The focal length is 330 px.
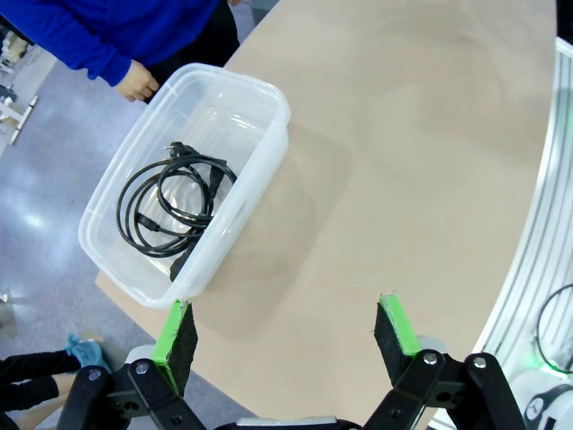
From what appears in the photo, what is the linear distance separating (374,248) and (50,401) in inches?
57.44

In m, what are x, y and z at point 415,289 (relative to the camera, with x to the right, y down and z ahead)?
(0.177, 0.102, 0.416)

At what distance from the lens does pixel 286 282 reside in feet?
1.50

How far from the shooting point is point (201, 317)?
469 mm

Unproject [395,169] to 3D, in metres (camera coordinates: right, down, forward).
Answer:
(0.161, -0.069, 0.466)

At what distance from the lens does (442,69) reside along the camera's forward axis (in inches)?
19.40

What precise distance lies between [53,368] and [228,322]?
4.426 feet

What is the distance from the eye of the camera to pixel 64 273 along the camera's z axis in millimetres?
1645

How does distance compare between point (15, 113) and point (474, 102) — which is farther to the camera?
point (15, 113)

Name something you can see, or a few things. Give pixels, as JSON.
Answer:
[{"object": "clear plastic bin", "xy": [269, 125]}]

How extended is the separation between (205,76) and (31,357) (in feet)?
4.81

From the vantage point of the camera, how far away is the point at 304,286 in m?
0.45

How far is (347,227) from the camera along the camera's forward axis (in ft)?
1.51

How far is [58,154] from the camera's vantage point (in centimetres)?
193.0

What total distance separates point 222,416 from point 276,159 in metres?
1.30

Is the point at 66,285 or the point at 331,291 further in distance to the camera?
the point at 66,285

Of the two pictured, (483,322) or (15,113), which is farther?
(15,113)

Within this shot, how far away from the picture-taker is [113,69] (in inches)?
25.05
